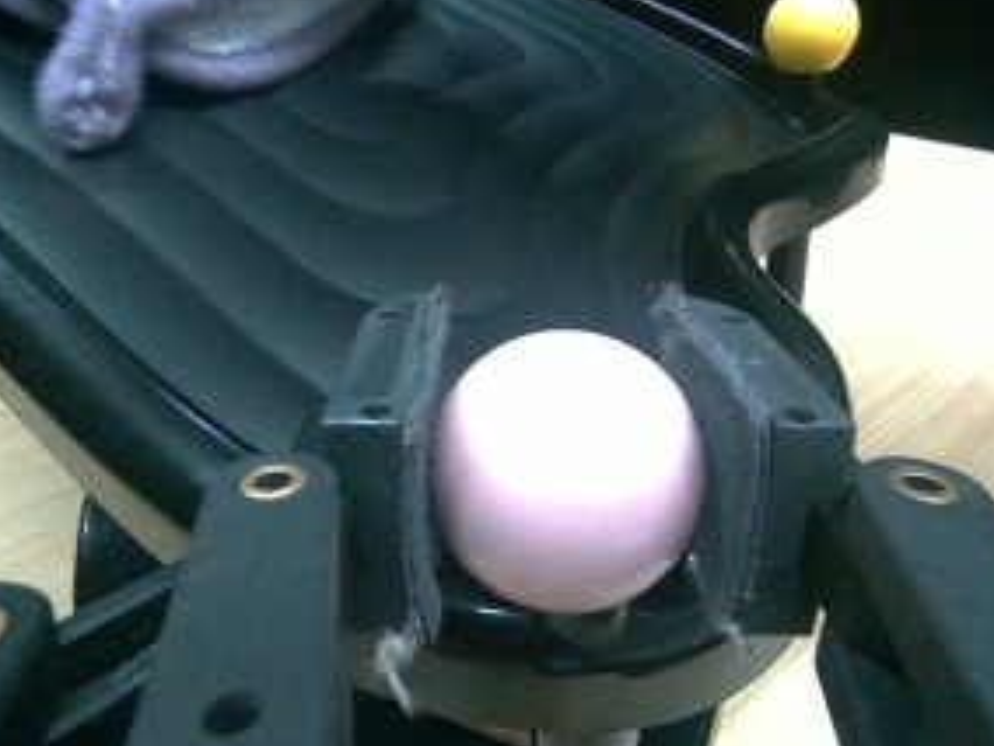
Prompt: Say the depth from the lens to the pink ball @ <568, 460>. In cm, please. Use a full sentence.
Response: From the viewpoint of this photo, the pink ball @ <568, 460> is 8.1 cm away.

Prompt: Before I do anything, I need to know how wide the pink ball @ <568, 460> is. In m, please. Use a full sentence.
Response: The width across the pink ball @ <568, 460> works out to 0.030 m.

